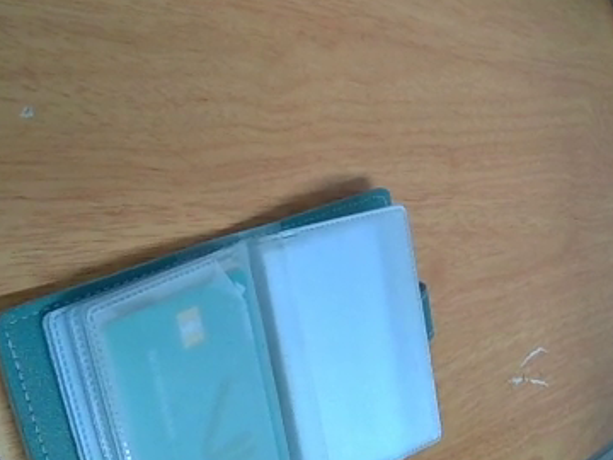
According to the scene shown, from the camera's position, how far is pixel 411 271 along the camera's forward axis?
0.250 meters

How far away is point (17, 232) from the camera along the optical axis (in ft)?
0.569

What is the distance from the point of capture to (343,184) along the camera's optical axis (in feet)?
0.860

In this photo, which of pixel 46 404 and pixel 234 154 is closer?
pixel 46 404

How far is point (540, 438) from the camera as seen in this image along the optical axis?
15.15 inches

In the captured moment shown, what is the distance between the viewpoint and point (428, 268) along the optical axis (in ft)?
0.994

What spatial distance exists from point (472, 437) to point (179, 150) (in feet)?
0.709

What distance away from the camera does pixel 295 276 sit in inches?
8.95

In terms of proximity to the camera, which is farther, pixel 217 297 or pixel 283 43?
pixel 283 43

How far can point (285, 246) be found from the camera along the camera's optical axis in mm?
226

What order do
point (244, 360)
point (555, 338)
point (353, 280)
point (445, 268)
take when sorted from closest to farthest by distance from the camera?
point (244, 360) → point (353, 280) → point (445, 268) → point (555, 338)

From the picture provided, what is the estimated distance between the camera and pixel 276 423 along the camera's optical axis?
22.2cm

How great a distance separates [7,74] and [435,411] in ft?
0.617

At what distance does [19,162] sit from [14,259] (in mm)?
25

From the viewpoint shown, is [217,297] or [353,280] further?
[353,280]

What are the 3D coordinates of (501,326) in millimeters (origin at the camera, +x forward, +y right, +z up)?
(351, 104, -51)

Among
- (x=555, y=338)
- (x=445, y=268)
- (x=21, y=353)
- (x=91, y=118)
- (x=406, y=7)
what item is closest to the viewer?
(x=21, y=353)

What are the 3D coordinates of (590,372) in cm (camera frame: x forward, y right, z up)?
(43.5, 18.9, -9.4)

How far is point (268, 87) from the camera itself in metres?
0.234

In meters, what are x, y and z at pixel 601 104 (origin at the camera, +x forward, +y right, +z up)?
(0.443, 0.197, 0.083)

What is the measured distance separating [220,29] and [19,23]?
66 mm

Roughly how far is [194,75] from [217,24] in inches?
0.78

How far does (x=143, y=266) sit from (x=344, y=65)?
0.118m
